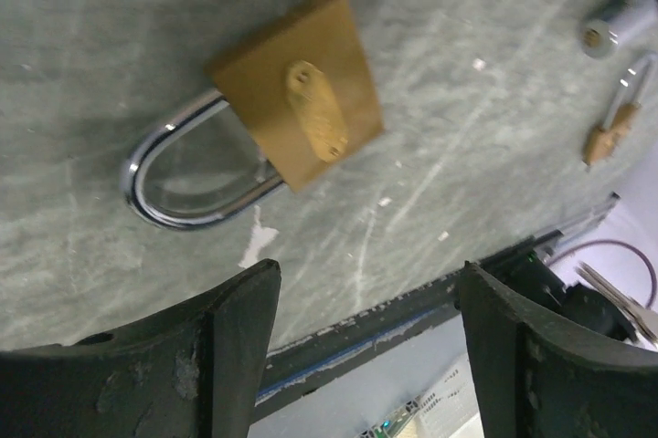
the on-screen vertical direction for getting the brass padlock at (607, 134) to the small silver key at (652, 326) is down
For it to be horizontally centred in the picture, the brass padlock would have to travel to the left.
With respect to the small silver key, the fingertips show up on the left side of the frame.
